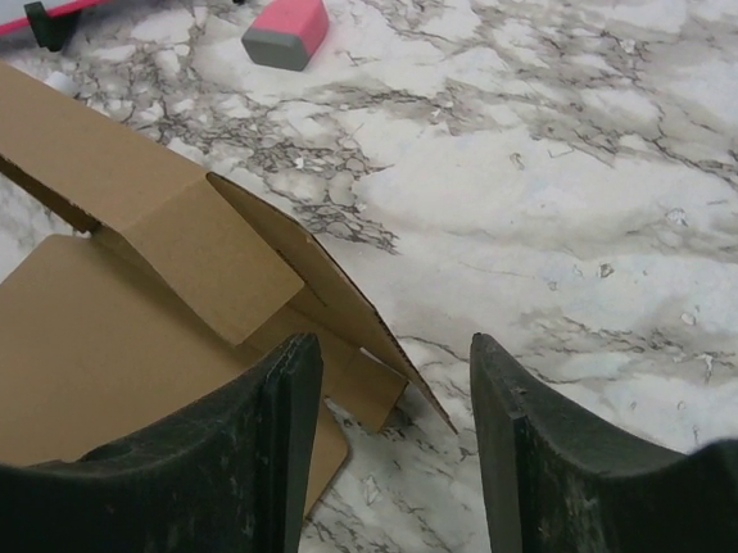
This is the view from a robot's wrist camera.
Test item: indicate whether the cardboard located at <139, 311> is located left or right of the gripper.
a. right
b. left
b
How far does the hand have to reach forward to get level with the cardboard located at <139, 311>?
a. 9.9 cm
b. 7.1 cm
a
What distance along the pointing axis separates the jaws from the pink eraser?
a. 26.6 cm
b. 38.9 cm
a
